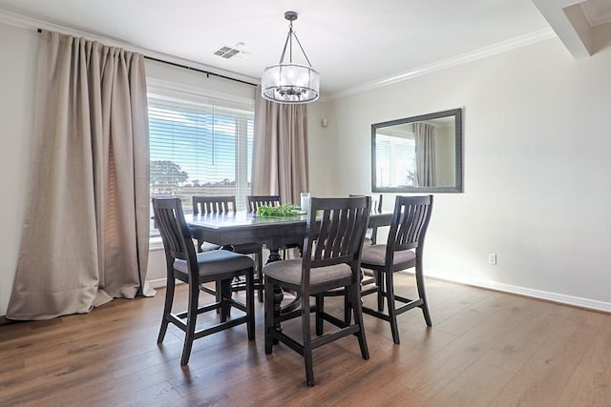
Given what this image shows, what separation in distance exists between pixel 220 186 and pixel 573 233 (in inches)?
140

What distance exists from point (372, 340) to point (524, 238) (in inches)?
78.0

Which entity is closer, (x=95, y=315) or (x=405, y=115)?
(x=95, y=315)

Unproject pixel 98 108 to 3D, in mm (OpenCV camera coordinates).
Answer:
(-1823, -842, 2996)

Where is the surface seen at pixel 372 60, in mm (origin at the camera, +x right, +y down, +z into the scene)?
(733, -1560, 3701)

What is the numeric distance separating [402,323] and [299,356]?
2.97 ft

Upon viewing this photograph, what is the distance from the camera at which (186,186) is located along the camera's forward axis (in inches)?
151

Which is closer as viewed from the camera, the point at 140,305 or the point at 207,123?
the point at 140,305

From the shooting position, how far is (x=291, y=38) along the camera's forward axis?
123 inches

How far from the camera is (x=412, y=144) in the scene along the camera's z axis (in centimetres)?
405

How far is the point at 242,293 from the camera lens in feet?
11.1

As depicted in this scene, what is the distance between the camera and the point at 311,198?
5.73ft

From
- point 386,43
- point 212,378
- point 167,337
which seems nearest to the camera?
point 212,378

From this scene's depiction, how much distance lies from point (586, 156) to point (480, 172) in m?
0.86

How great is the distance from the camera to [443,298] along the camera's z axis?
3.13m

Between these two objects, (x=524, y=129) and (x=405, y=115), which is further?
(x=405, y=115)

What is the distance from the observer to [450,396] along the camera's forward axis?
1.65 m

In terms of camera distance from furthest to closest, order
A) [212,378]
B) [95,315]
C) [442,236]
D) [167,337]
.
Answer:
[442,236]
[95,315]
[167,337]
[212,378]

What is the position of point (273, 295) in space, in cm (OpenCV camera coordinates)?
(-20, 56, 207)

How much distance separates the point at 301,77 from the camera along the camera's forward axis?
101 inches

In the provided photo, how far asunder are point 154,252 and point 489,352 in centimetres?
308

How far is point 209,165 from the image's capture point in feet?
13.1

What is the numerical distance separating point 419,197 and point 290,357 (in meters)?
1.31
